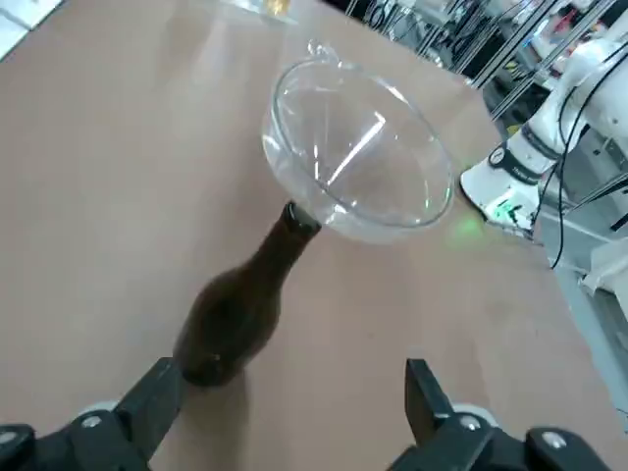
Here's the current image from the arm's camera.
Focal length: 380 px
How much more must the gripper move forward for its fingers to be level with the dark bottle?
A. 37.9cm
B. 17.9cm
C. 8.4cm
B.
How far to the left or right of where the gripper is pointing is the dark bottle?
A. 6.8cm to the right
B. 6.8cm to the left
B.
